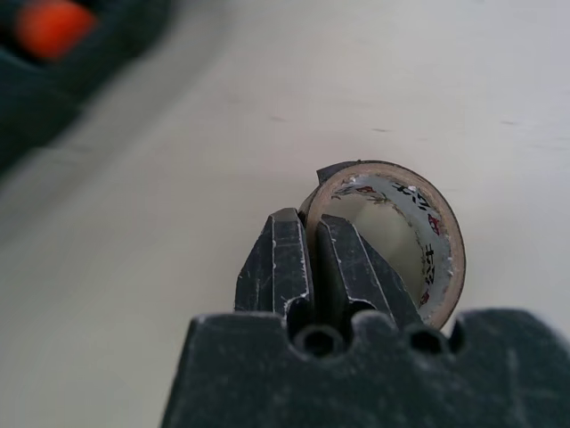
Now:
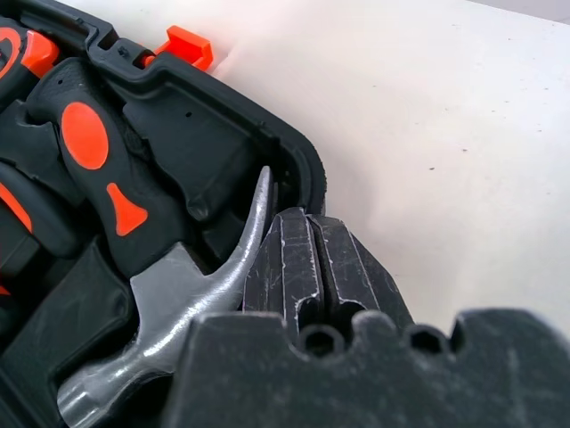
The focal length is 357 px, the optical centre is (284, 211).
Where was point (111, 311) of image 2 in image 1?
out of view
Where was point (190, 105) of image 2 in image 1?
out of view
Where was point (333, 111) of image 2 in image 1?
out of view
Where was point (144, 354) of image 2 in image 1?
out of view
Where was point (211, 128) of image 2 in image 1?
out of view
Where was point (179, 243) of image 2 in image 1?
out of view
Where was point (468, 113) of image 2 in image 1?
out of view
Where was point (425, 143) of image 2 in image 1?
out of view
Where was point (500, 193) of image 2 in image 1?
out of view
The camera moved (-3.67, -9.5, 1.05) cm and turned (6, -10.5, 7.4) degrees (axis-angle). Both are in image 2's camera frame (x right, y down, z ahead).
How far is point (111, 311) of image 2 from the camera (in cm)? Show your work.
In image 1: out of view, so can't triangulate
Depth by eye ~ 12.6 cm
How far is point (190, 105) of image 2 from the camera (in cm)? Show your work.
In image 1: out of view, so can't triangulate
Depth by eye ~ 14.9 cm
